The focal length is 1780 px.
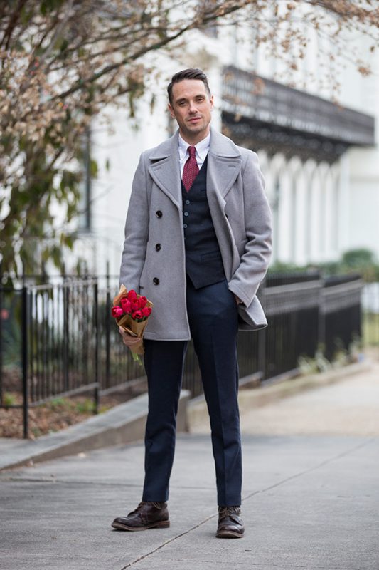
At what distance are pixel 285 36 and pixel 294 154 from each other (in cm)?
3385

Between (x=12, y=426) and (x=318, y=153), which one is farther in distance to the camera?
(x=318, y=153)

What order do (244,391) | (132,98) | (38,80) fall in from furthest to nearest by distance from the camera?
(244,391), (132,98), (38,80)

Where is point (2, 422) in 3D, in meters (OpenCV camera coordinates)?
(-1.32, 0.97, 12.59)

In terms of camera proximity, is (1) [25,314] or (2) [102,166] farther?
(2) [102,166]

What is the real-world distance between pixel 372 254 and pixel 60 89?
38.1m

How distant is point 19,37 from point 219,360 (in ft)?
20.9

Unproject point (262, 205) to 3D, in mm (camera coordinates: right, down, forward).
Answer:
(312, -341, 7658)

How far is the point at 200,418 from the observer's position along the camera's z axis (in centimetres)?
1550

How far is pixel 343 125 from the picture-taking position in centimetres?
4840

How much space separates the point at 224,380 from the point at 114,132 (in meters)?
6.69

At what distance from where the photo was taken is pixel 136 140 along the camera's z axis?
26886mm

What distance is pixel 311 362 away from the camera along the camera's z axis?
2149cm

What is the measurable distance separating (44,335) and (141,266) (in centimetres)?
499

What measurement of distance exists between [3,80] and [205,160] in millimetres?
4119

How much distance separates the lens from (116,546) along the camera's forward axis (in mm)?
7299

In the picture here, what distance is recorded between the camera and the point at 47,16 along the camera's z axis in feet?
42.0

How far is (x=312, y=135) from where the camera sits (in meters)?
45.0

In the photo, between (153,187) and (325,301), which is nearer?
(153,187)

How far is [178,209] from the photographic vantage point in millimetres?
7593

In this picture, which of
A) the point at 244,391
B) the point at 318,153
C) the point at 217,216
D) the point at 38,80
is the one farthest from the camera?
the point at 318,153

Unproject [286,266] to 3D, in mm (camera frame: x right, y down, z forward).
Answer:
(2087, -404, 38102)

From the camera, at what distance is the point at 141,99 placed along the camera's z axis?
14.5 meters
